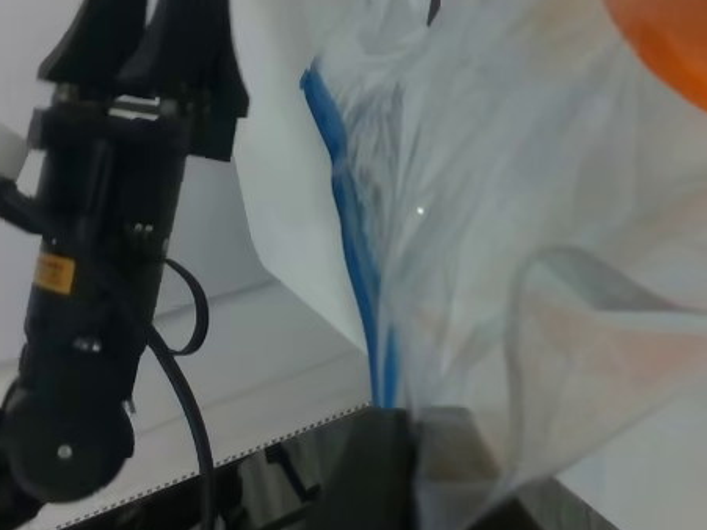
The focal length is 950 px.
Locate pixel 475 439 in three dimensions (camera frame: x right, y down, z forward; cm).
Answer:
(1.3, 1.9, 10.6)

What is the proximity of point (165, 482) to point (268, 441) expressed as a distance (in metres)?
0.166

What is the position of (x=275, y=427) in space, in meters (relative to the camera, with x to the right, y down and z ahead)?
(-0.123, 0.255, 1.519)

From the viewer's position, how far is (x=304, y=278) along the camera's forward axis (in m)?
0.743

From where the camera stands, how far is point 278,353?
4.813 ft

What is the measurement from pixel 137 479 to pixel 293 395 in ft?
0.856

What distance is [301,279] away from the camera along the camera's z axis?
0.754m

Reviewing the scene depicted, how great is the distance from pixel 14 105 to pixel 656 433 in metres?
0.599

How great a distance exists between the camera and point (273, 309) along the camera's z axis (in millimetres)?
1430

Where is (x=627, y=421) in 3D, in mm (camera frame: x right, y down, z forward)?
(106, 60, 370)

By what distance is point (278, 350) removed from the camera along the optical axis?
57.66 inches

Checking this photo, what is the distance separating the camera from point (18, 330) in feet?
2.837

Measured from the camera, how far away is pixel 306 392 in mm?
1519

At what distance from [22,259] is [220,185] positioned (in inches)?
7.19

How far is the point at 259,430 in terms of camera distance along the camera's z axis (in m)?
1.511

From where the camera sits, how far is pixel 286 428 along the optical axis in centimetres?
152.8

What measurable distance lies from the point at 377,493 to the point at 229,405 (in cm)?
140.3
